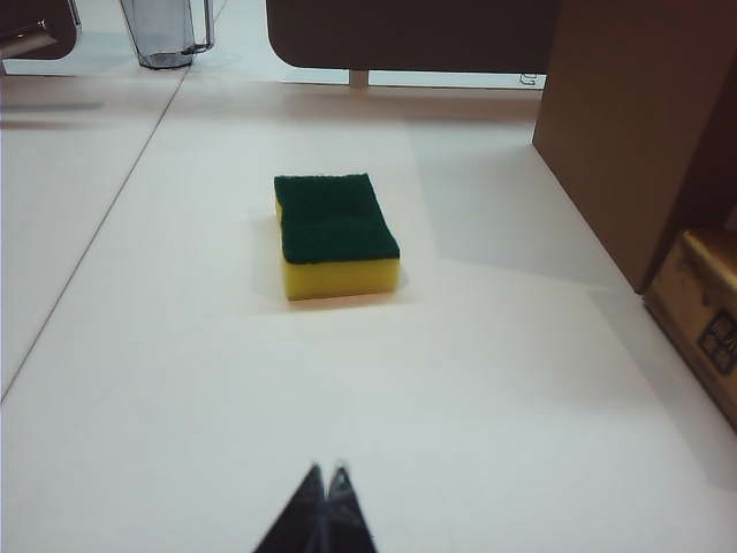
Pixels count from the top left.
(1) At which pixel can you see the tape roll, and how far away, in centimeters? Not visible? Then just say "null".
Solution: null
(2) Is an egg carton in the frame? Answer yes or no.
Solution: no
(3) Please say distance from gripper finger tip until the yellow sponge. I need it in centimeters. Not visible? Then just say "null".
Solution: 24 cm
